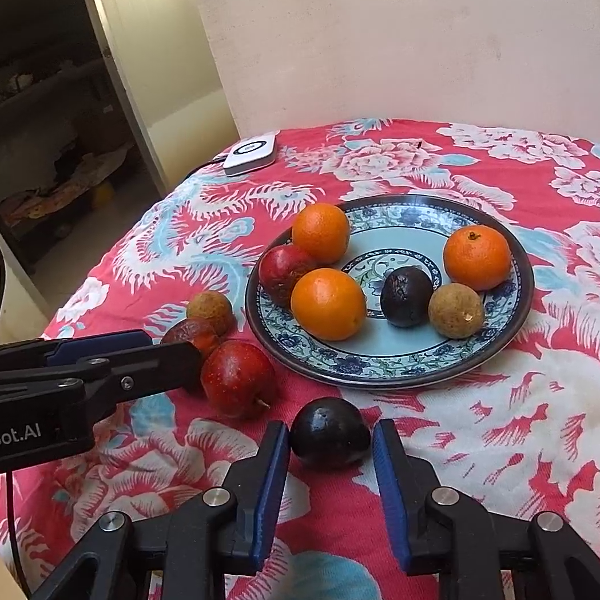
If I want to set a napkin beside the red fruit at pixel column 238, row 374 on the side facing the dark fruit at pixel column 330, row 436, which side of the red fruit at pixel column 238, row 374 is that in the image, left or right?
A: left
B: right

B

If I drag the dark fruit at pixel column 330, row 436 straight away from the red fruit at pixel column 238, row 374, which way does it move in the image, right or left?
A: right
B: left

A

